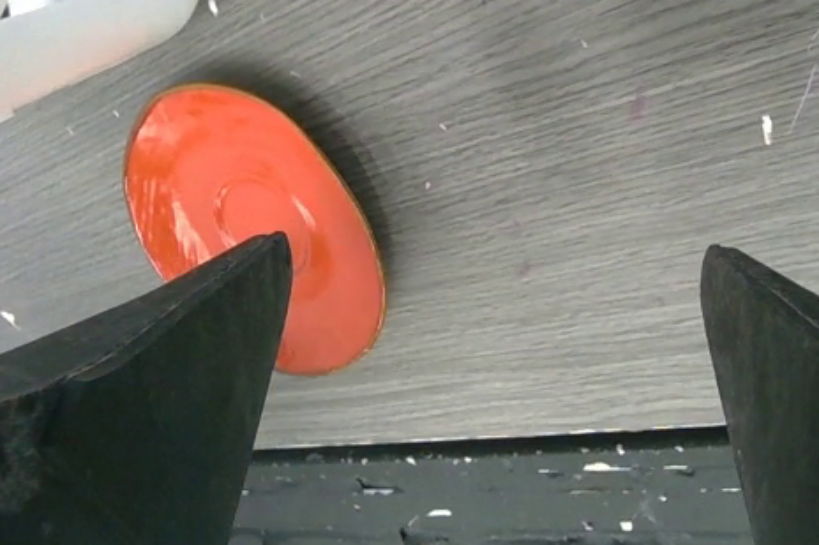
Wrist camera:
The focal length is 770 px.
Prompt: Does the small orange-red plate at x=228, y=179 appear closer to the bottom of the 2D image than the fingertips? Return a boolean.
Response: False.

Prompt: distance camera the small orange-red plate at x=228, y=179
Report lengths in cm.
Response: 27.3 centimetres.

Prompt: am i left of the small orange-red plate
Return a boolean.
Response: False

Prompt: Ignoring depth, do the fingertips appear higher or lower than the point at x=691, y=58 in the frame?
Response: Lower.

